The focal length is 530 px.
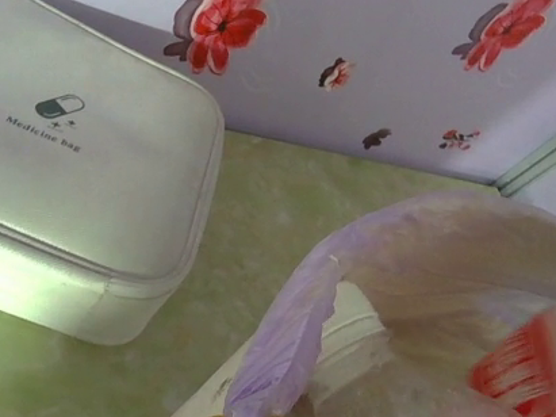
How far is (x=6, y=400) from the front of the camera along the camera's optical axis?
33.3 centimetres

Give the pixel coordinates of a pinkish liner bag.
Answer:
[292, 310]

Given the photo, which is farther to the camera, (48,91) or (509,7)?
(509,7)

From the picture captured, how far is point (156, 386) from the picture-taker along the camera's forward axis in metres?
0.396

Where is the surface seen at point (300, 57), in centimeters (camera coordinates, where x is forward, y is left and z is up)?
(58.8, -2.4, 16.2)

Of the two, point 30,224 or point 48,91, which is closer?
point 30,224

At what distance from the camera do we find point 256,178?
598 mm

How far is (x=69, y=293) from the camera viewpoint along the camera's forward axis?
0.332 m

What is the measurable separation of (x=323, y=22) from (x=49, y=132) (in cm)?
31.3

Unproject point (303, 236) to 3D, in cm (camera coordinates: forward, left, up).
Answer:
(58.5, -2.7, -3.1)

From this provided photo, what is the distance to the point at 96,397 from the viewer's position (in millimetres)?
366

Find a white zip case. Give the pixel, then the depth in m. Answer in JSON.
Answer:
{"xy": [4, 149], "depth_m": 0.337}

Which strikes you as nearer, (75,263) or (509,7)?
(75,263)

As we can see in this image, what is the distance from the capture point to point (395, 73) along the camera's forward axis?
0.650 meters

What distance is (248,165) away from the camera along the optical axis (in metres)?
0.603

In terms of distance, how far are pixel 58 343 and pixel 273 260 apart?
233 mm

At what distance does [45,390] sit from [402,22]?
0.496 m

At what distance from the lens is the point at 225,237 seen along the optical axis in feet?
1.713

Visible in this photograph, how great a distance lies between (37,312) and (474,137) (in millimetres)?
658
